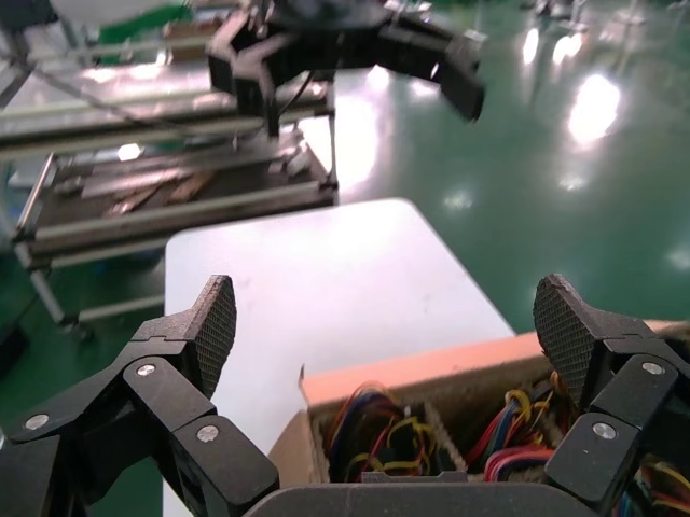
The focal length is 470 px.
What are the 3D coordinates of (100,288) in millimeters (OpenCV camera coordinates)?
(-1177, 144, 2275)

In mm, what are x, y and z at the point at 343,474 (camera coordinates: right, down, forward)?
(-1, 170, 367)

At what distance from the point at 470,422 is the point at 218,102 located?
150.6 cm

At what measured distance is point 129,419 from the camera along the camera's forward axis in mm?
95

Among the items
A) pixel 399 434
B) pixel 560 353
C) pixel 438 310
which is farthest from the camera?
pixel 438 310

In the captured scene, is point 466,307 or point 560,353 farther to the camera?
point 466,307

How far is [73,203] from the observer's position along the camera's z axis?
1848 millimetres

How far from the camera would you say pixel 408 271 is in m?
0.963

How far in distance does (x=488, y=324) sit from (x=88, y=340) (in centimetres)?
181.7

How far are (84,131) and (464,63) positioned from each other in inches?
62.70

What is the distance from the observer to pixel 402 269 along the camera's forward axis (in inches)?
38.11

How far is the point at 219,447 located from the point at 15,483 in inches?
1.22

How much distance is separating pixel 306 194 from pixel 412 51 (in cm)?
151.3

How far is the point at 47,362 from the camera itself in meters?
1.926

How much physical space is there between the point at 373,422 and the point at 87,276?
2365 millimetres

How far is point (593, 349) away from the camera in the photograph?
11.1 cm

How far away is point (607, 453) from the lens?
0.075 m

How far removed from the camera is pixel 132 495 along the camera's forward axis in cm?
143.6

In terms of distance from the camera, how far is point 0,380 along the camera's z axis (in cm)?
185.9

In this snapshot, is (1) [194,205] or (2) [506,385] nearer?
(2) [506,385]

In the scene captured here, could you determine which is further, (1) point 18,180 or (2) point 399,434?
(1) point 18,180

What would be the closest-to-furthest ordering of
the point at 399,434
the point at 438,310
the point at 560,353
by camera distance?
the point at 560,353
the point at 399,434
the point at 438,310

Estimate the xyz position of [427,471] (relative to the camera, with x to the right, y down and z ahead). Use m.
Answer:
(0.064, 0.164, 0.358)
